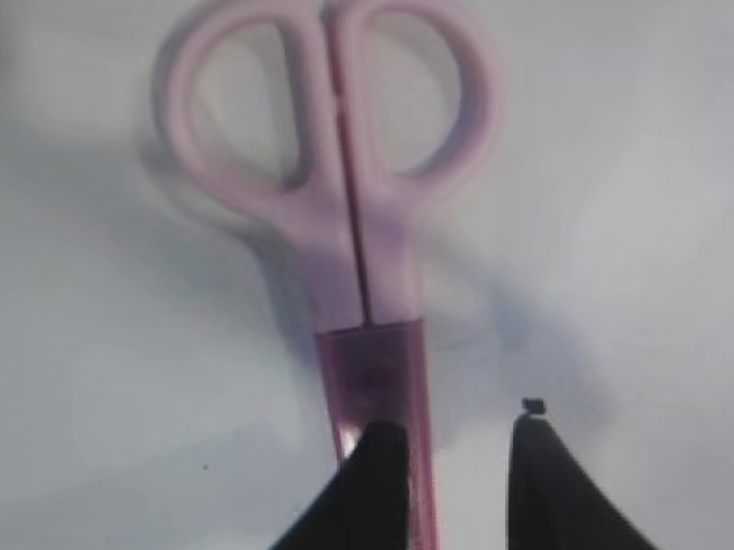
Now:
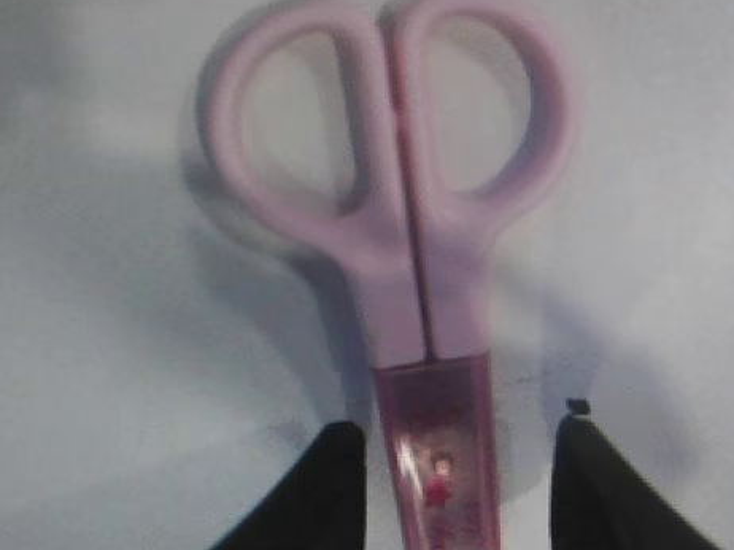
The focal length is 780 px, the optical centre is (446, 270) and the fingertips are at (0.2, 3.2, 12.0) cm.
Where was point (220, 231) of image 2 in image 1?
[173, 206]
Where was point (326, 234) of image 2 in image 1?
[272, 209]
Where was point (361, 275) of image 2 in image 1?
[304, 247]
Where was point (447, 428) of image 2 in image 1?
[383, 388]
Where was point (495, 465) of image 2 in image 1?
[428, 422]
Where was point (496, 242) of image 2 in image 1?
[428, 218]
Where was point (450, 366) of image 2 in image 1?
[385, 331]
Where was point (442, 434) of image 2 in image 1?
[379, 394]
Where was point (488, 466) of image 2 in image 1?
[422, 421]
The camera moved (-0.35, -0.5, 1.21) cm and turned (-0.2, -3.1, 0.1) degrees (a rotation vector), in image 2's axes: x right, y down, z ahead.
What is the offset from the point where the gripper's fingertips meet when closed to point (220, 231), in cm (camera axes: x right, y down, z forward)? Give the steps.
Same point in image 1: (173, 206)
Lens distortion: small
Corrected for the turn = (173, 206) rotated by (0.2, 3.1, -0.1) degrees = (219, 205)
Shift in y = 205 - 231 = -26 px
Pixels from centre = 205 - 270 = -65 px
Depth = (focal length * move down - pixels from centre * move ahead) / shift = (780 * (-0.5) - (-65) * 1.21) / (-26) = (-390 - (-78.65)) / (-26) = -311.35 / (-26) = 12.0 cm
Right of the camera = (x - centre x) * depth / focal length = (220 - 446) * 12.0 / 780 = -3.5 cm
Down from the camera = (y - centre y) * depth / focal length = (231 - 270) * 12.0 / 780 = -0.6 cm
Offset = (right, down, depth) - fingertips = (-3.5, -0.6, 12.0) - (0.2, 3.2, 12.0) = (-3.7, -3.8, 0.0) cm
Is that point where the fingertips would close? no
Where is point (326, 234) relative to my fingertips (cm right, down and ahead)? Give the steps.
Same point in image 1: (272, 209)
Lens distortion: small
Corrected for the turn = (272, 209) rotated by (0.2, 3.1, -0.1) degrees = (316, 207)
Shift in y = 207 - 234 = -27 px
Pixels from centre = 207 - 270 = -63 px
Depth = (focal length * move down - pixels from centre * move ahead) / shift = (780 * (-0.5) - (-63) * 1.21) / (-27) = (-390 - (-76.23)) / (-27) = -313.77 / (-27) = 11.6 cm
Right of the camera = (x - centre x) * depth / focal length = (326 - 446) * 11.6 / 780 = -1.8 cm
Down from the camera = (y - centre y) * depth / focal length = (234 - 270) * 11.6 / 780 = -0.5 cm
Offset = (right, down, depth) - fingertips = (-1.8, -0.5, 11.6) - (0.2, 3.2, 12.0) = (-2.0, -3.7, -0.4) cm
Is that point where the fingertips would close? no
